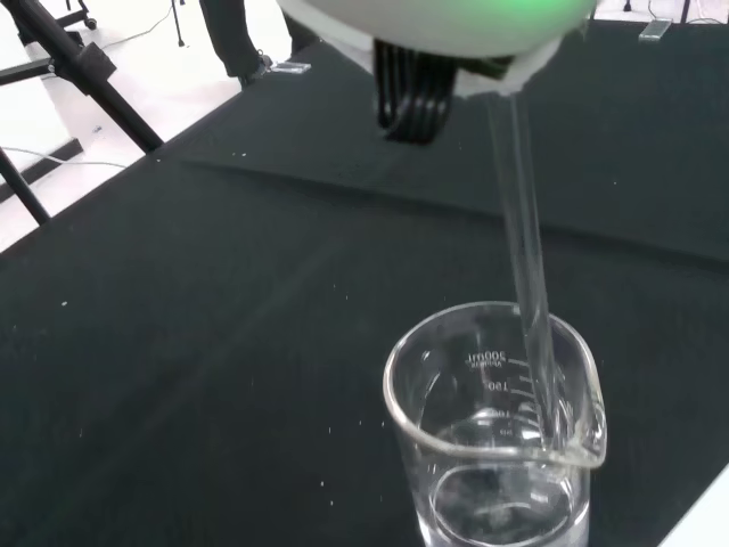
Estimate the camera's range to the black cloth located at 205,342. Close to 40.9 centimetres.
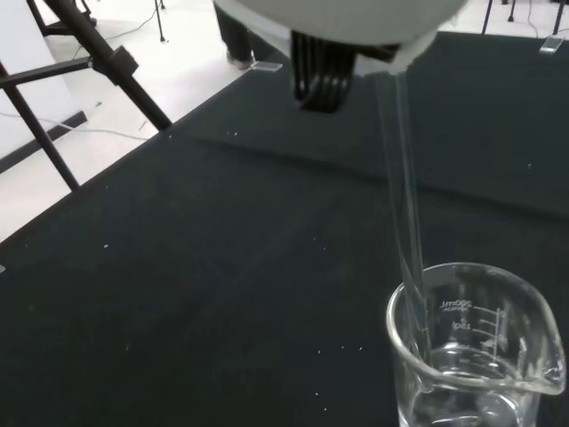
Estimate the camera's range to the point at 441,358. Close to 28.9 centimetres.
